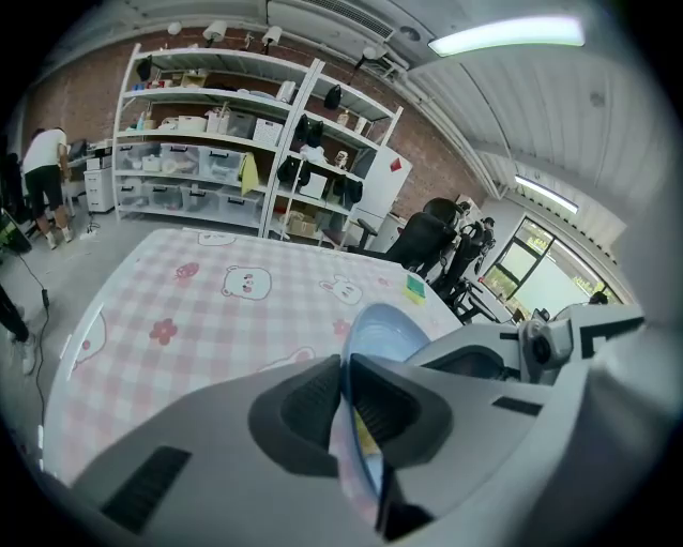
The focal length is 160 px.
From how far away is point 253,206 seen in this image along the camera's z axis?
147.8 cm

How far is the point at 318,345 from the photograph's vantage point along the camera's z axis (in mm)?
208

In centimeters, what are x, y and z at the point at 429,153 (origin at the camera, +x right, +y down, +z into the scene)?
(151.8, -206.9, 220.4)

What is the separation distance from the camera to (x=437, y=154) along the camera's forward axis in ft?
7.350

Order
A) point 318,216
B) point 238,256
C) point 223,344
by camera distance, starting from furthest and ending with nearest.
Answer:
1. point 318,216
2. point 238,256
3. point 223,344

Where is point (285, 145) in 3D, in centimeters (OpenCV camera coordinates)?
(-53.1, -122.6, 125.3)

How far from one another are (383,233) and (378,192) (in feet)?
2.861

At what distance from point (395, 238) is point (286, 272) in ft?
8.146

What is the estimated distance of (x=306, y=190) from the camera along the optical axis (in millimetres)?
1633

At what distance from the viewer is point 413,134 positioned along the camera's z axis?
1.949 meters

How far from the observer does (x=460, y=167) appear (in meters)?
2.490

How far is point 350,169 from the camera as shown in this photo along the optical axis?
6.708 feet

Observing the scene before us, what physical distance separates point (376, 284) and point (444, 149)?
3.384 metres

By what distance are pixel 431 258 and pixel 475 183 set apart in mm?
3609

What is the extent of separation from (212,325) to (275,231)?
5.839 feet

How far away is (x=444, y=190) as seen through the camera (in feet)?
9.025

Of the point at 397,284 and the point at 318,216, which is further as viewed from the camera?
the point at 318,216

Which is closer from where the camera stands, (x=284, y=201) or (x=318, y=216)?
(x=284, y=201)

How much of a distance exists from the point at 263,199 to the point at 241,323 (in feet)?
5.726

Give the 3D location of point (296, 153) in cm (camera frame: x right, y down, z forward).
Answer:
(-44.3, -117.6, 133.8)

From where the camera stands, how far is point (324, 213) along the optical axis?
231.0cm

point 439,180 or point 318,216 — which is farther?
point 439,180

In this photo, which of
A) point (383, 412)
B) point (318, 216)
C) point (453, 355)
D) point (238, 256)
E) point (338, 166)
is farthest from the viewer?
point (318, 216)
